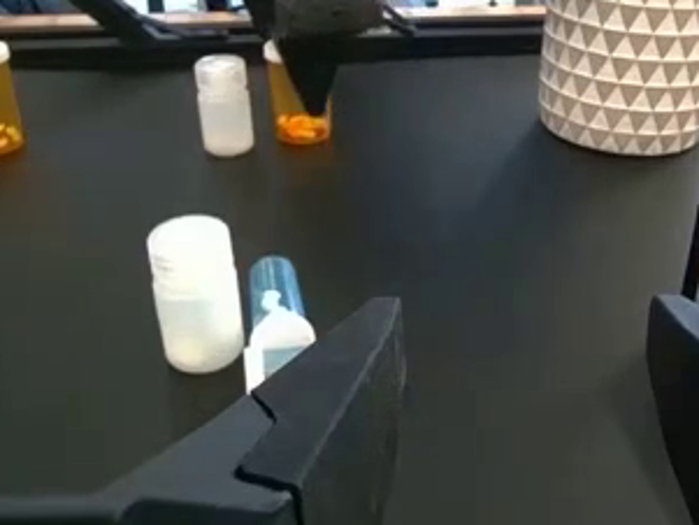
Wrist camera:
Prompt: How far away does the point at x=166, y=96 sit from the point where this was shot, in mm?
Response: about 626 millimetres

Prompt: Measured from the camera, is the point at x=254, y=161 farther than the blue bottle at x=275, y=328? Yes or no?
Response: yes

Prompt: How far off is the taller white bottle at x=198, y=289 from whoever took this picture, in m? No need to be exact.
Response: about 0.31 metres

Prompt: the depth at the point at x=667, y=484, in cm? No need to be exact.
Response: about 27 centimetres

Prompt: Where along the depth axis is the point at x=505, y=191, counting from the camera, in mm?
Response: about 467 millimetres

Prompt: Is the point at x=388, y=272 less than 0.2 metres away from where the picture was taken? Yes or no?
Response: no

